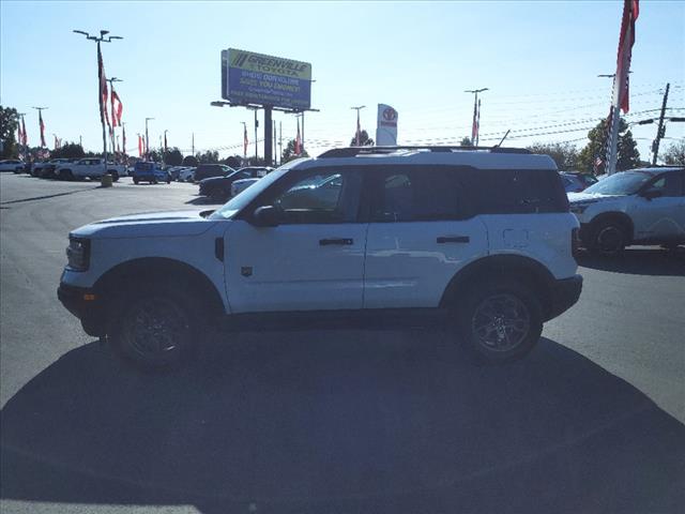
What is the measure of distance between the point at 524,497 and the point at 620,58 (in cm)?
1838

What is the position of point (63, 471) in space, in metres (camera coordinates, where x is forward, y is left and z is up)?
(3.13, 1.61, -1.24)

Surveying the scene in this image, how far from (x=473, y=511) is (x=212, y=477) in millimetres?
1460

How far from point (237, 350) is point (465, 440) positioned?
250 cm

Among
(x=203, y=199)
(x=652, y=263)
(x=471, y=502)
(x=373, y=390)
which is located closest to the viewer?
(x=471, y=502)

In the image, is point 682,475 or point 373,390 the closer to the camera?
point 682,475

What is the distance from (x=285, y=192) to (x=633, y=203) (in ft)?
27.2

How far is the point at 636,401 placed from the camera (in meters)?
4.19

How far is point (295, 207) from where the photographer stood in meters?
4.85

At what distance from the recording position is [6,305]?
21.1 feet

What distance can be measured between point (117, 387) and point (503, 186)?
12.2 feet

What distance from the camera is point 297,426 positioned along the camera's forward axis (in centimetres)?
372

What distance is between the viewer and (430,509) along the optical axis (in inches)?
112

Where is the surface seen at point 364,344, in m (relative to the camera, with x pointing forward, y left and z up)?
(5.48, -0.22, -0.88)

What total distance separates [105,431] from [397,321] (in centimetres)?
243

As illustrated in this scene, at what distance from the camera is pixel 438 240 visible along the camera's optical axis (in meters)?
4.72

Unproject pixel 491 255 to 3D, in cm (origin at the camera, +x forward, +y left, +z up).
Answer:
(482, -133, 1)

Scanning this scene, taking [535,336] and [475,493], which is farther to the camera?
[535,336]

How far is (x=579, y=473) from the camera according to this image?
318cm

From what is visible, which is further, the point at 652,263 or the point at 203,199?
the point at 203,199

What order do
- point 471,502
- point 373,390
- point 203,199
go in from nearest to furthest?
1. point 471,502
2. point 373,390
3. point 203,199

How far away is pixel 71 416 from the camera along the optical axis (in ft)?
12.5

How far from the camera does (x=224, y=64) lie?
46.2m
